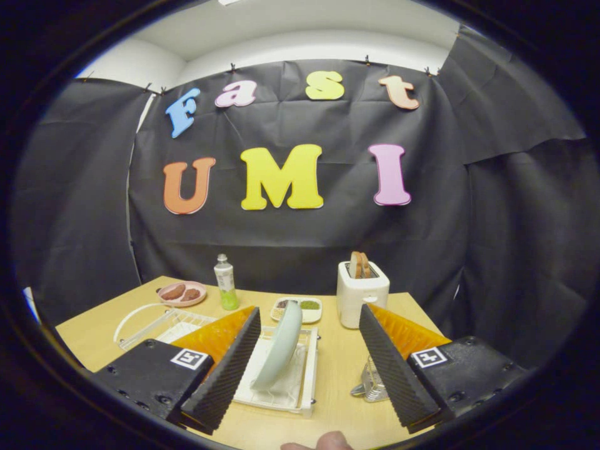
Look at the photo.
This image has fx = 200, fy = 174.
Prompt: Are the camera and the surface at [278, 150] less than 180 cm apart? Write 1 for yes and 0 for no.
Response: 1

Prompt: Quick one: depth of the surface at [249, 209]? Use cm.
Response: 85.2

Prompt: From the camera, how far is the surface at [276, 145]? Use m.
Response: 0.821

